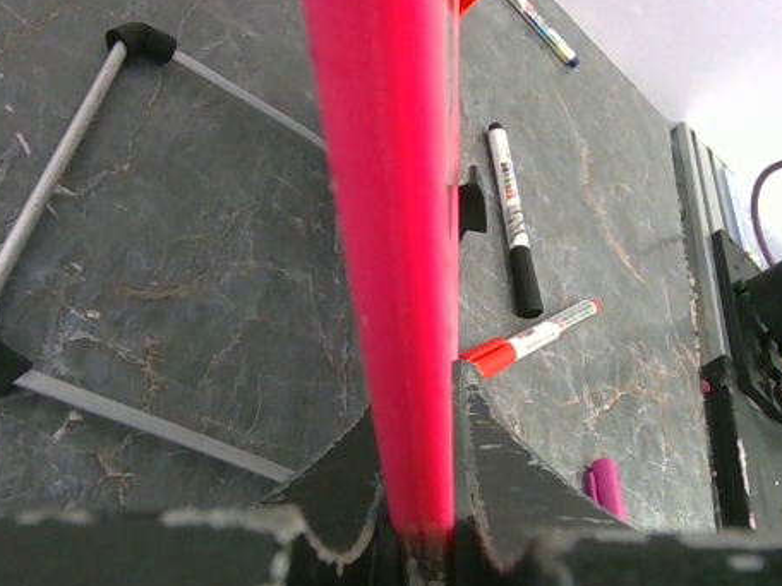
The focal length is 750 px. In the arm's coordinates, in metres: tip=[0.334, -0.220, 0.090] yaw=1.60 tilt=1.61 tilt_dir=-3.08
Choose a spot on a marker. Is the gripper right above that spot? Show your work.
Marker: at (522, 263)
Where the gripper would land: (232, 527)
Error right in the image ≈ 0.126 m
Error up in the image ≈ 0.174 m
Image right, in the arm's axes = (cos(yaw), sin(yaw)) = (cos(1.60), sin(1.60)) = (-0.029, 1.000)
Image up, in the arm's axes = (-sin(yaw), cos(yaw)) = (-1.000, -0.029)
Move = error right × image right + error up × image up = 0.126 × (-0.029, 1.000) + 0.174 × (-1.000, -0.029) = (-0.178, 0.121) m
New position = tip + move = (0.334, -0.220) + (-0.178, 0.121) = (0.156, -0.099) m
Length of the move = √((-0.178)² + 0.121²) = 0.215 m
Lined up (within 0.02 m)? 0.215 ≥ 0.02, so no
